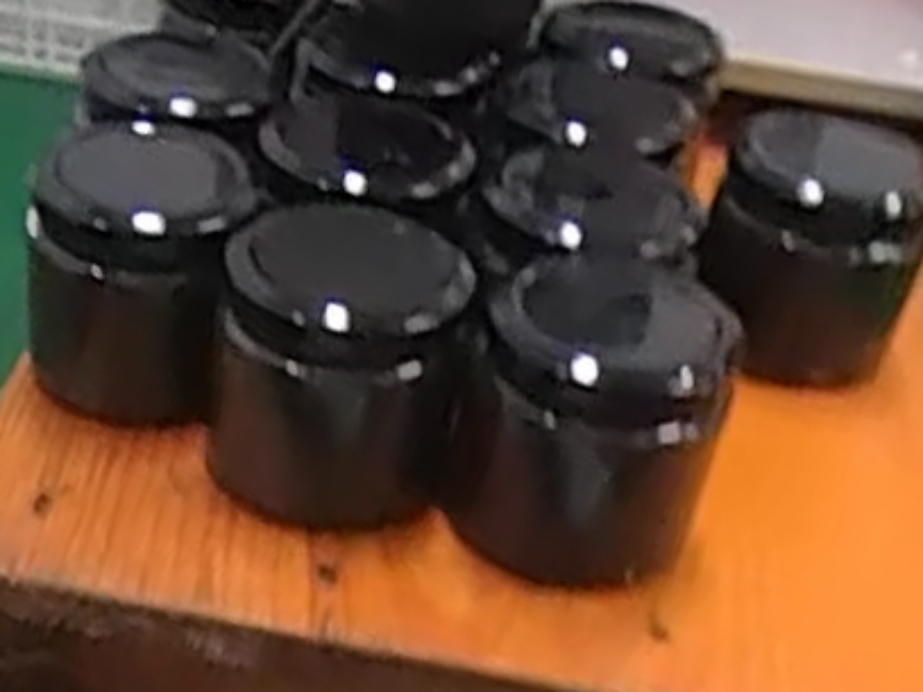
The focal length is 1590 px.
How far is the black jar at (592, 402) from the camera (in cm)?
42.6
